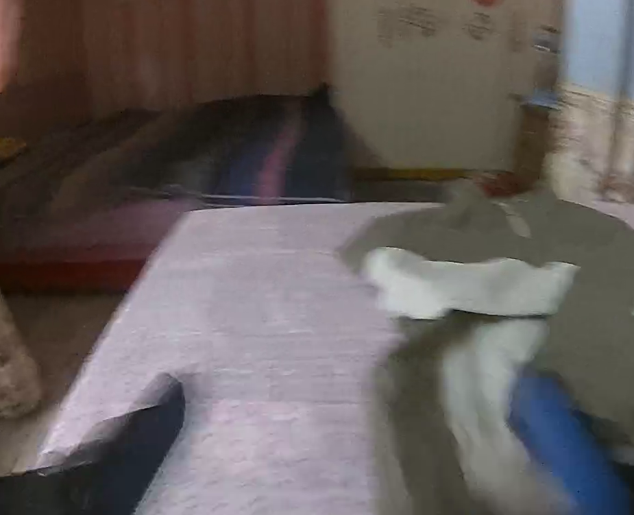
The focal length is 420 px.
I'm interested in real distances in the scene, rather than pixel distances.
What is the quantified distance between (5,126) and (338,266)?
2839mm

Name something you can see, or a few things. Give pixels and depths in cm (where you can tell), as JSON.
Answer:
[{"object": "grey-and-white long-sleeved garment", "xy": [594, 326]}, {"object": "pale pink cloth-covered table", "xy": [246, 353], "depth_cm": 44.5}]

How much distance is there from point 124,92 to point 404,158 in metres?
2.429

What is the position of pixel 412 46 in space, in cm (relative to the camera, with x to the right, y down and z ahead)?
(60.1, -139.1, 248.7)

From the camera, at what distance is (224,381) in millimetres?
409

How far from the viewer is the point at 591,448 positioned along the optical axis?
68 mm

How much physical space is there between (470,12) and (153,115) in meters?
2.352

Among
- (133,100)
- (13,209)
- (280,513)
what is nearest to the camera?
(280,513)

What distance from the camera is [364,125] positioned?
2.775 m

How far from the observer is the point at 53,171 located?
1844 mm

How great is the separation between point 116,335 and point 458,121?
275.0 centimetres

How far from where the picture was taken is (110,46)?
298.2cm

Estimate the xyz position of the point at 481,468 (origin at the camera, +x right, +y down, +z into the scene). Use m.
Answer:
(0.128, 0.169, 0.289)

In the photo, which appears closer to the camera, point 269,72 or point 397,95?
point 397,95

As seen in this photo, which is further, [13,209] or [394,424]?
[13,209]

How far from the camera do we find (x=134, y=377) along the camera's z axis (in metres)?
0.416

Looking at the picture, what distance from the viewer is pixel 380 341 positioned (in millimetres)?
452

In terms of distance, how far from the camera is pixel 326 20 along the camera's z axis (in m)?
2.914
